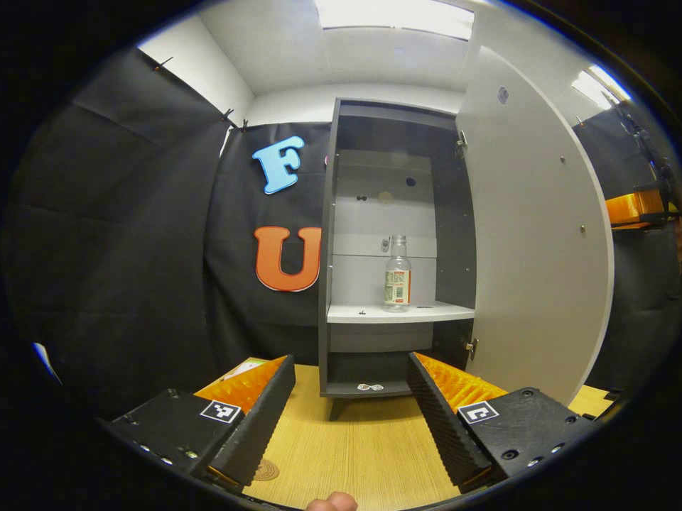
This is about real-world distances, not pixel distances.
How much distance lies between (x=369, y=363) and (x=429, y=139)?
761 mm

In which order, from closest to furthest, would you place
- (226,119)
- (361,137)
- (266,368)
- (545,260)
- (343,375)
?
(266,368)
(545,260)
(343,375)
(361,137)
(226,119)

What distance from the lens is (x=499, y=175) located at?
0.340 meters

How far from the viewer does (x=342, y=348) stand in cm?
64.7

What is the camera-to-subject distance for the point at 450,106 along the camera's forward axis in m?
1.214

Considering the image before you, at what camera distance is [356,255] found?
70.5cm

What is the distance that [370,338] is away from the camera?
64.5 centimetres

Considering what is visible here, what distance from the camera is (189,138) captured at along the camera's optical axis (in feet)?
2.156

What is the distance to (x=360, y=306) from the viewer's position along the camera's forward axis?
0.615 meters

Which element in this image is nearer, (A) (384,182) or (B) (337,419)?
(B) (337,419)

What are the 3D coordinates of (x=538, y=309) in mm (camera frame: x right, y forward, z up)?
(297, 240, -94)

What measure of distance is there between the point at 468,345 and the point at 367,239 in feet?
1.491

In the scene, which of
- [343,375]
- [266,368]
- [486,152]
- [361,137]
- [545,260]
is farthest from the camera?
[361,137]

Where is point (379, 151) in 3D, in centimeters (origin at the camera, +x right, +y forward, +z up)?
(13.0, 71.5, 41.7)

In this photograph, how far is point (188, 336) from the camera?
70.3 cm

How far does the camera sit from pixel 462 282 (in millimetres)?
519

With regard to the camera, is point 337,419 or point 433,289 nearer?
point 337,419

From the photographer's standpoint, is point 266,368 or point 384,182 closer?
point 266,368

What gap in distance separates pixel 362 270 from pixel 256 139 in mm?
890

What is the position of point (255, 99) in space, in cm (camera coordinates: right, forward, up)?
(-76.6, 139.6, 150.7)

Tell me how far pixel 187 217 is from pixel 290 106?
1289 millimetres

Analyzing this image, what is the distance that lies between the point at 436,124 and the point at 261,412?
2.294 feet

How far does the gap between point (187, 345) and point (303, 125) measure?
1.246 metres
